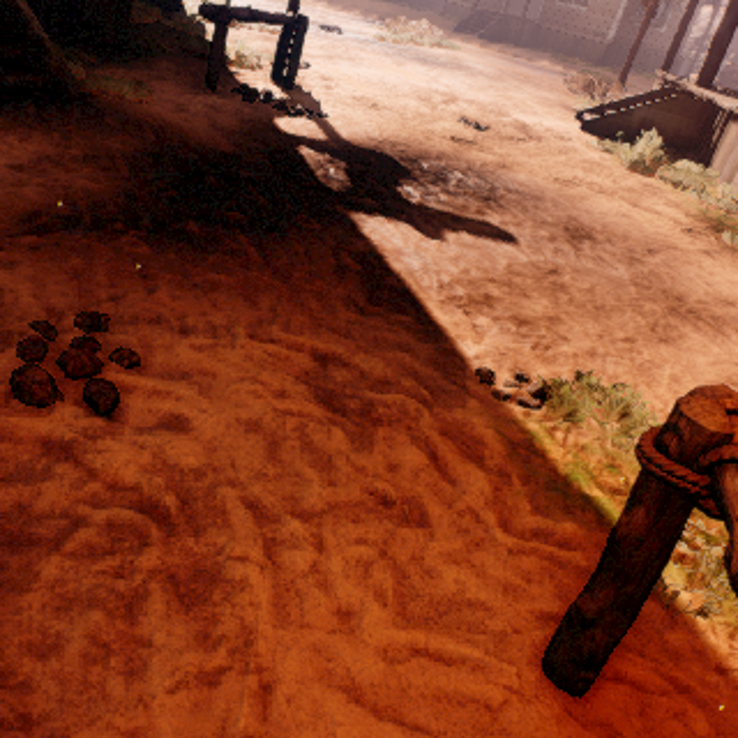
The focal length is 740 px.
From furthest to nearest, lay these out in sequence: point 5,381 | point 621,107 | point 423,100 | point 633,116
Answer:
point 621,107 → point 633,116 → point 423,100 → point 5,381

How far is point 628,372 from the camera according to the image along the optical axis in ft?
13.8

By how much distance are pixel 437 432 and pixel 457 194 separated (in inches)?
158

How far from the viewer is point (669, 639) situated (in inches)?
100

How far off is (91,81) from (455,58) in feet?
46.0

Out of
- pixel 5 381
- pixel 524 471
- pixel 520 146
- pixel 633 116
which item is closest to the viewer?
pixel 5 381

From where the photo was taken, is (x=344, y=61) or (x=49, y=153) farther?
(x=344, y=61)

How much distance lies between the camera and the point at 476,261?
5171mm

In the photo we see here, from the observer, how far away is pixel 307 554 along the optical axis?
2.34 m

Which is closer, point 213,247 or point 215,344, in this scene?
point 215,344

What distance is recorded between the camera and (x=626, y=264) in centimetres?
610

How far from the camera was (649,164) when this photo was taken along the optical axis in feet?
32.3

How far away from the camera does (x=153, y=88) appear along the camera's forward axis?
730 cm

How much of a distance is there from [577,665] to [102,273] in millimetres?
2650

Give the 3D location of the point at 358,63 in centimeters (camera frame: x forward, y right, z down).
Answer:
(1308, -21, -567)

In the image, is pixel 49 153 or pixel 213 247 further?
pixel 49 153

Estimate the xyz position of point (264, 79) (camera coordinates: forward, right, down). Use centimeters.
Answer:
(931, -140, -387)

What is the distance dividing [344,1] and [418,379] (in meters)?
29.7

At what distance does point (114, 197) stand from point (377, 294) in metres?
1.80

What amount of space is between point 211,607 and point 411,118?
831 cm

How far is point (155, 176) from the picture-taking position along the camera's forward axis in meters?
4.98

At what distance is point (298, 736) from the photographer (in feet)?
6.08

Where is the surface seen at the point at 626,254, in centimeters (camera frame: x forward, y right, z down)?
(631, 210, -99)
